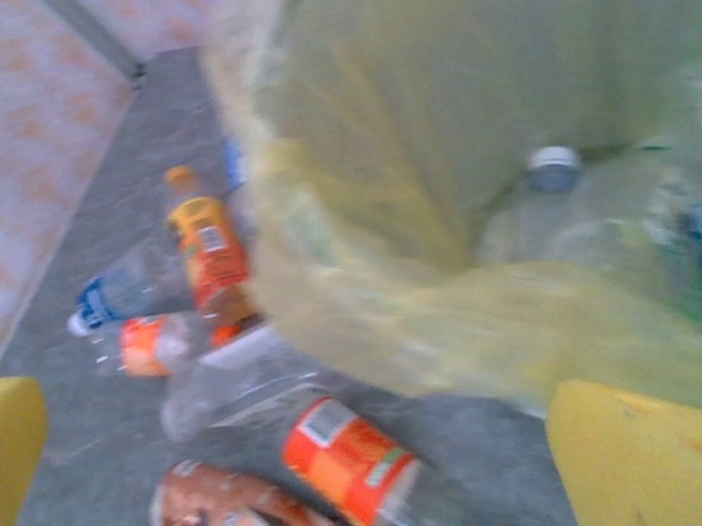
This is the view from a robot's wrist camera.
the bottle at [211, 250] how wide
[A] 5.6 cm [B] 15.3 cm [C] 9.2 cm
A
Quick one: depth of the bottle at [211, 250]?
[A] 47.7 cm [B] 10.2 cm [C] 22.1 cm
A
